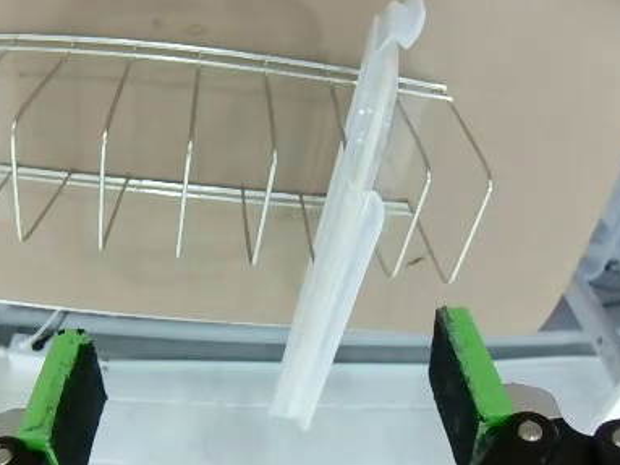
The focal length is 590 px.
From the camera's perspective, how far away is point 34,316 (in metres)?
1.562

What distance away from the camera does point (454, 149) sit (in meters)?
0.376

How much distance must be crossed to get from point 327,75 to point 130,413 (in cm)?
136.4

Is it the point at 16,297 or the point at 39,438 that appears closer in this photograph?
the point at 39,438

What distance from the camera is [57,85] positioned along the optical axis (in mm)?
319

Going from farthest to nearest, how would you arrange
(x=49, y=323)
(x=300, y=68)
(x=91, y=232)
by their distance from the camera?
(x=49, y=323) → (x=91, y=232) → (x=300, y=68)

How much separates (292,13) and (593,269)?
1511mm

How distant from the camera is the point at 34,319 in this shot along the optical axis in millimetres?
1564

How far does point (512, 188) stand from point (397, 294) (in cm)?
11.7

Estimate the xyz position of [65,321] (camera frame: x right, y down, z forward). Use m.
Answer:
(-0.700, 0.263, 1.585)

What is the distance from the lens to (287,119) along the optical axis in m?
0.349

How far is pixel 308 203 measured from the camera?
0.384 m

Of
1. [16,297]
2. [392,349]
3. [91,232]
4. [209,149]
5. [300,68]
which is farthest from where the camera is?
[392,349]

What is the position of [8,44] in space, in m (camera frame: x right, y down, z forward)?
(-0.175, -0.108, 0.300)

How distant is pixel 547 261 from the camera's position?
44.5cm

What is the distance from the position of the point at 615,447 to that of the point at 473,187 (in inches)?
12.52

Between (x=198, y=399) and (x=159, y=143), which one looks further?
(x=198, y=399)

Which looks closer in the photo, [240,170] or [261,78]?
[261,78]

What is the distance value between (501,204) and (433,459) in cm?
127.4

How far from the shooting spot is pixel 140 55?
313 mm

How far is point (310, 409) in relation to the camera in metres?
0.256

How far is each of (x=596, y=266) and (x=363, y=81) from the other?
5.169 ft

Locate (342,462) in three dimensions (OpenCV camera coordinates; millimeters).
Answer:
(88, 599, 1456)
